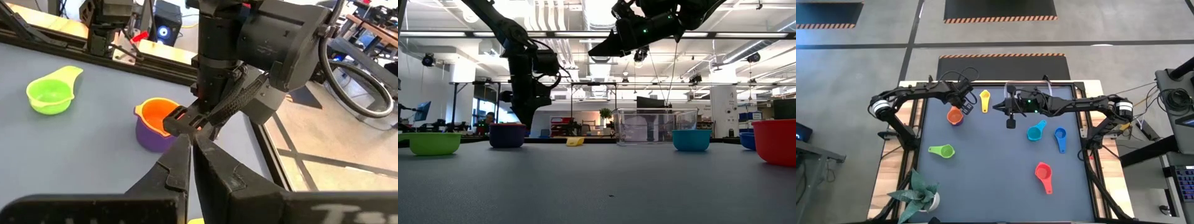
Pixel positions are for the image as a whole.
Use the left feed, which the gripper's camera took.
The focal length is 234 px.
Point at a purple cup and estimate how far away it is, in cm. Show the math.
Location: (153, 137)
Endpoints: (152, 151), (157, 98)
Span in pixels = sqrt((157 - 152)^2 + (151 - 98)^2) = 53 px
Actual span: about 8.8 cm
Distance from the camera = focal length * actual span / span in pixels = 234 * 8.8 / 53 = 38.9 cm
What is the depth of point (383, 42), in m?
3.067
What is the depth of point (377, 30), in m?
2.690
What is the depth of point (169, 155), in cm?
8.2
